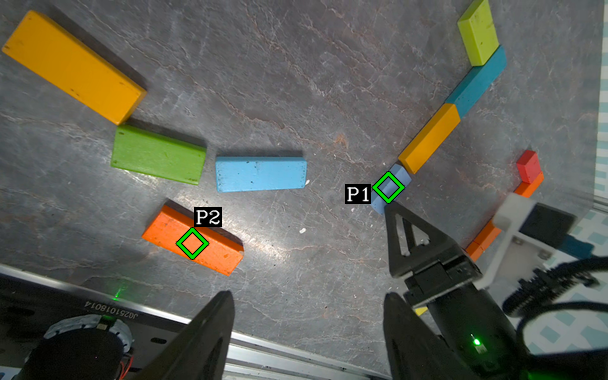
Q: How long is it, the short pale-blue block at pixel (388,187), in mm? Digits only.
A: 62
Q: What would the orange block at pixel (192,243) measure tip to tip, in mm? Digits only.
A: 88
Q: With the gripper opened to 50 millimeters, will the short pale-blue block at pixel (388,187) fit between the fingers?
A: Yes
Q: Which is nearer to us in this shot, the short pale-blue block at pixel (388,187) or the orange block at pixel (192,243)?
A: orange block
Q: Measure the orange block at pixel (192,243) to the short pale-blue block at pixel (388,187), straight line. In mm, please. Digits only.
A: 230
